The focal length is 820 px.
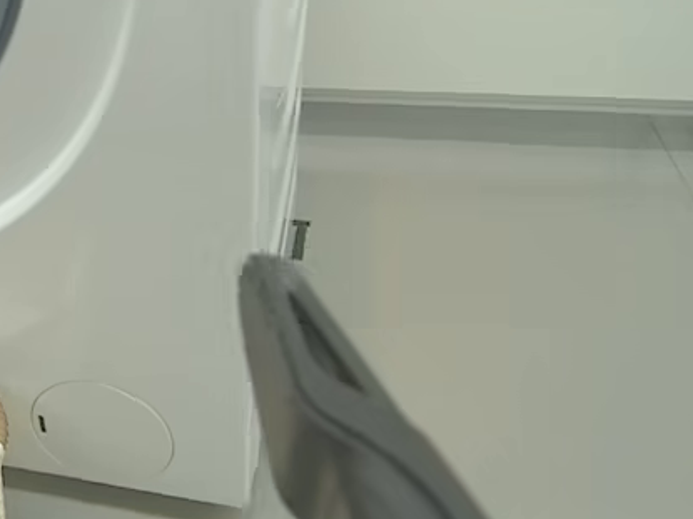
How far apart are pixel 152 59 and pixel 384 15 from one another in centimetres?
71.5

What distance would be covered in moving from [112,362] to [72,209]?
0.12m

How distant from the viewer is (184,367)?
541mm

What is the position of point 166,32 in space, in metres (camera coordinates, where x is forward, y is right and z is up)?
(0.403, -0.086, 0.114)

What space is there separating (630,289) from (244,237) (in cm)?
58.1

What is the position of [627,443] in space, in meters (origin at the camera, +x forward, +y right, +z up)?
(0.774, 0.212, -0.143)

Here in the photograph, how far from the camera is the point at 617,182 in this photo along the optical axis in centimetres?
113.2

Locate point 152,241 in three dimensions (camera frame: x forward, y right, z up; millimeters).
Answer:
(481, -110, 10)

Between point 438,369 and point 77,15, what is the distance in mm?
510

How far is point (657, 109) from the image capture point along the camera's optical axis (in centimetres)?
118.0

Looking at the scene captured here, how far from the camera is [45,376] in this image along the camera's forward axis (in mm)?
558

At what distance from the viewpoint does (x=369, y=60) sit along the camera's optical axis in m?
1.12

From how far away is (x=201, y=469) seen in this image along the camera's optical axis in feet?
1.97

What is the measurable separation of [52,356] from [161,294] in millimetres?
104

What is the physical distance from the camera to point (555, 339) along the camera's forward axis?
2.863ft

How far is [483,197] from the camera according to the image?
3.544ft

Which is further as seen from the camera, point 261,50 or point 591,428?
point 591,428

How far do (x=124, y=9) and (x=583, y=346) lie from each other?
1.958ft

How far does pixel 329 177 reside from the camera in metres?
1.09
